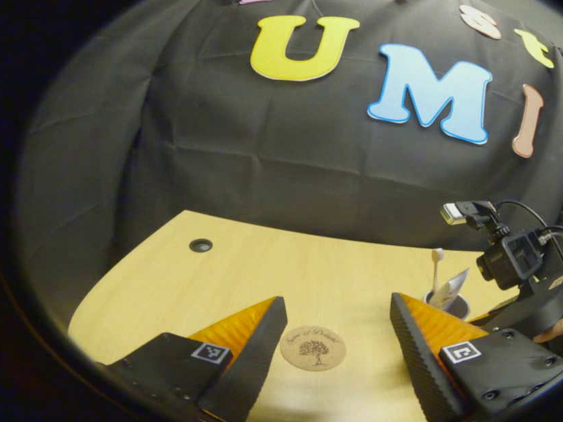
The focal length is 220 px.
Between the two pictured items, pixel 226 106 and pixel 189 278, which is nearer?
pixel 189 278

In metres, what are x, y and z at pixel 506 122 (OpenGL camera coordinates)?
(0.737, 0.358, -0.375)

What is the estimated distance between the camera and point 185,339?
82 mm

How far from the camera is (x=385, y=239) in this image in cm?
66.9

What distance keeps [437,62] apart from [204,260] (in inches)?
36.54

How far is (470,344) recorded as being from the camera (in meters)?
0.047

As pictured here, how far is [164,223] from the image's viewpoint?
88.0 centimetres

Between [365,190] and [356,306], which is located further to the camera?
[365,190]

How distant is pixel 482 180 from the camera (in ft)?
1.612

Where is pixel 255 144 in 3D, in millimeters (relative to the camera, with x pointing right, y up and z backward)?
(-92, 234, -655)

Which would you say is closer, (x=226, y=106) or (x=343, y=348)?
(x=343, y=348)

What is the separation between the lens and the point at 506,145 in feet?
1.335

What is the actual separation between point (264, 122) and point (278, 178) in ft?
0.669

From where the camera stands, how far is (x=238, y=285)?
40.3 cm

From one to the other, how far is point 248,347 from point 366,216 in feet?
2.104

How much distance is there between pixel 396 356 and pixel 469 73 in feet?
2.976

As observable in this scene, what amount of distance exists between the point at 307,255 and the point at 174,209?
2.008 ft

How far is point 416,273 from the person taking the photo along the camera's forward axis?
0.455 meters

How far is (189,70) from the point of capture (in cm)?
59.9

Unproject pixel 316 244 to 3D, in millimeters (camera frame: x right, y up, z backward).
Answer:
(92, -103, -573)

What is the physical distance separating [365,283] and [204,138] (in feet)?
2.278
